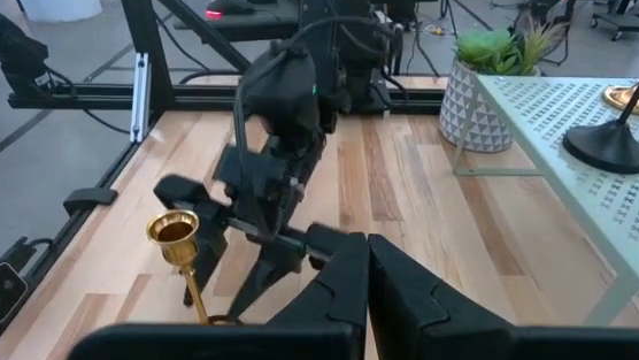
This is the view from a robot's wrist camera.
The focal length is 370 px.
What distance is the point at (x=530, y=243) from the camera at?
17.4 inches.
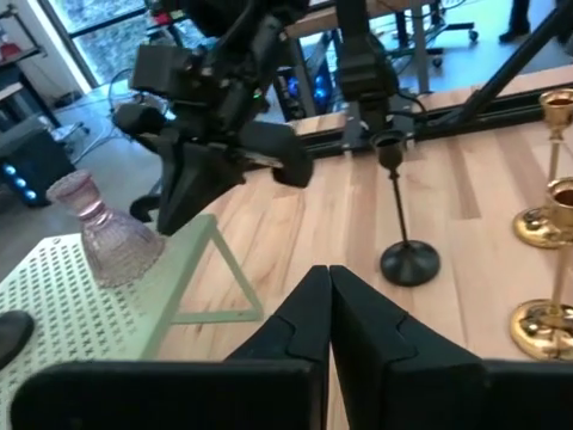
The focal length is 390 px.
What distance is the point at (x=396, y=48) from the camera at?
126.1 inches.
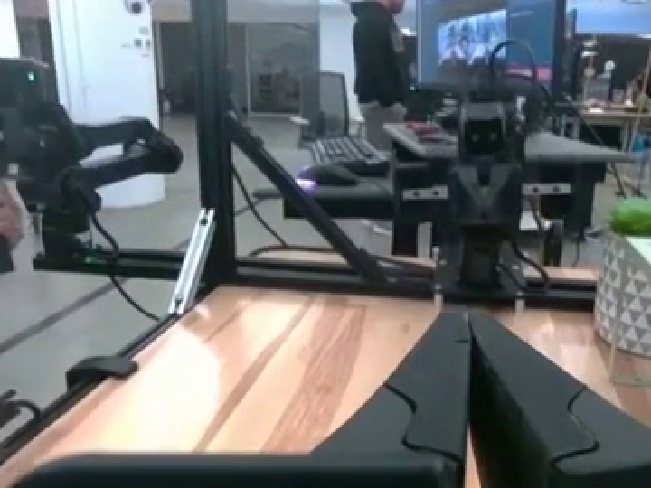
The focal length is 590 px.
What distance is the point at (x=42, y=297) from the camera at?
117.6 inches.
